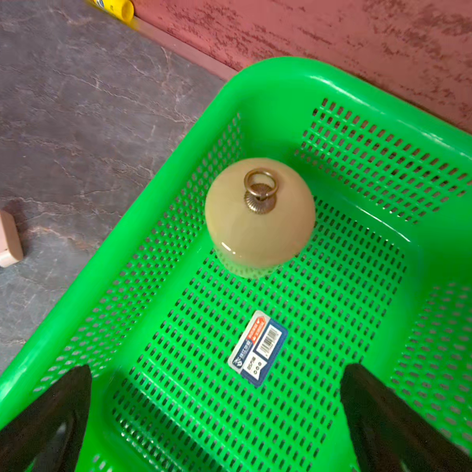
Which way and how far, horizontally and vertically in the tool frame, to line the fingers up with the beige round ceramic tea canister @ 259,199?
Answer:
32 millimetres right, then 25 millimetres up
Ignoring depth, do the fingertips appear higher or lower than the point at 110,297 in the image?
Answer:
lower
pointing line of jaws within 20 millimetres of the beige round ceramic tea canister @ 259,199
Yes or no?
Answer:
no
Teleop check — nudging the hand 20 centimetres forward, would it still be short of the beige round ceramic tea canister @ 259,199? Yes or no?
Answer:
no
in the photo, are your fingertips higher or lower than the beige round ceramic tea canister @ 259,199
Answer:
lower
